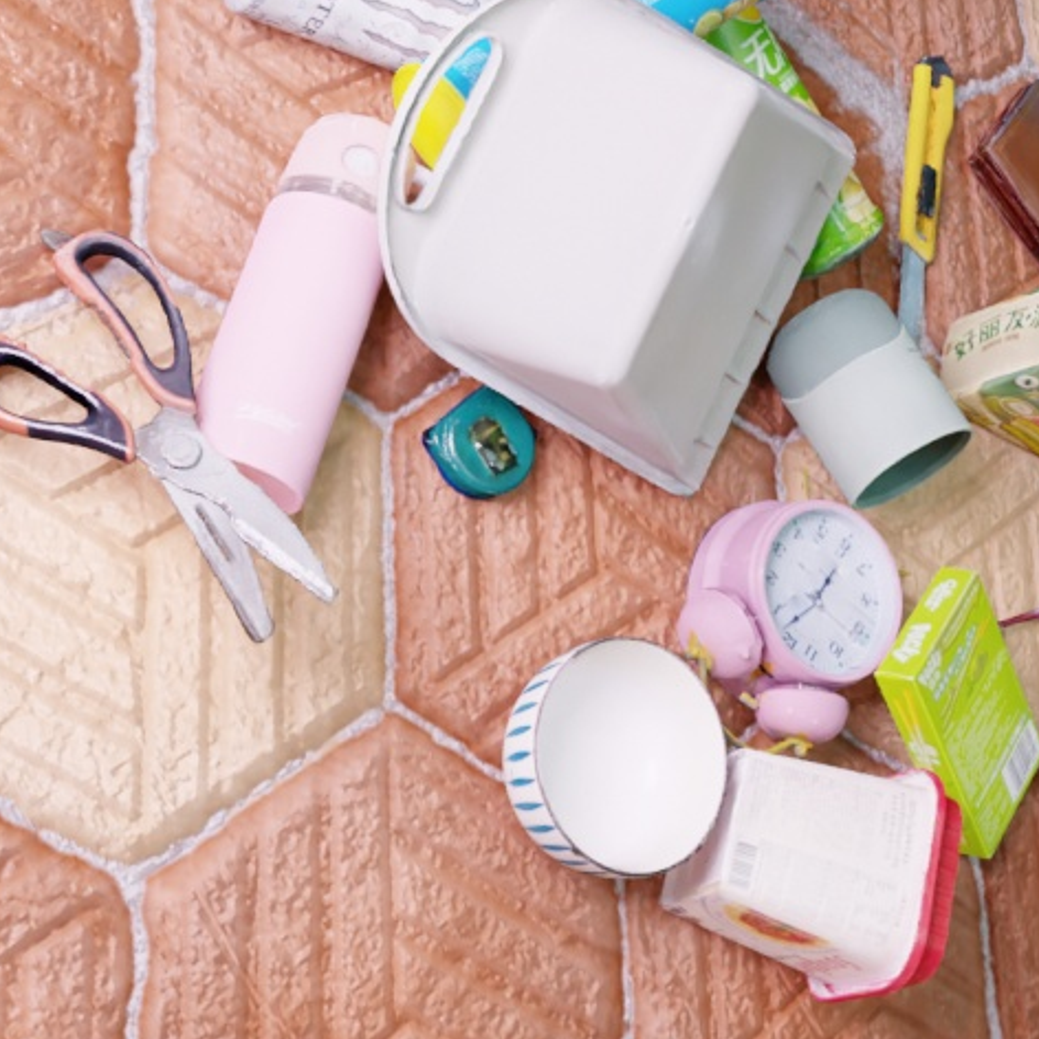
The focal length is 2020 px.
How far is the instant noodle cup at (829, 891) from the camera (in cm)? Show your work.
Opposite edges: (663, 877), (955, 877)
Physical span parallel to the image plane ≈ 15.1 cm
Apparent span = 955 - 663 = 292 px
Distance from the camera = focal length · physical span / apparent span = 2020 · 15.1 / 292 = 104.5 cm
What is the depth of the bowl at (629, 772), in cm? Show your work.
Opposite edges: (617, 637), (617, 878)
Physical span parallel to the image plane ≈ 12.0 cm
Apparent span = 878 - 637 = 241 px
Distance from the camera = focal length · physical span / apparent span = 2020 · 12.0 / 241 = 100.6 cm
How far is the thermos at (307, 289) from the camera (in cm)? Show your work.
Opposite edges: (376, 116), (246, 479)
Physical span parallel to the image plane ≈ 18.6 cm
Apparent span = √((376 - 246)² + (479 - 116)²) = 386 px
Distance from the camera = focal length · physical span / apparent span = 2020 · 18.6 / 386 = 97.3 cm
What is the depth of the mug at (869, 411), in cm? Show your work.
Opposite edges: (805, 307), (922, 481)
Physical span parallel to the image plane ≈ 12.1 cm
Apparent span = √((922 - 805)² + (481 - 307)²) = 210 px
Distance from the camera = focal length · physical span / apparent span = 2020 · 12.1 / 210 = 116.4 cm
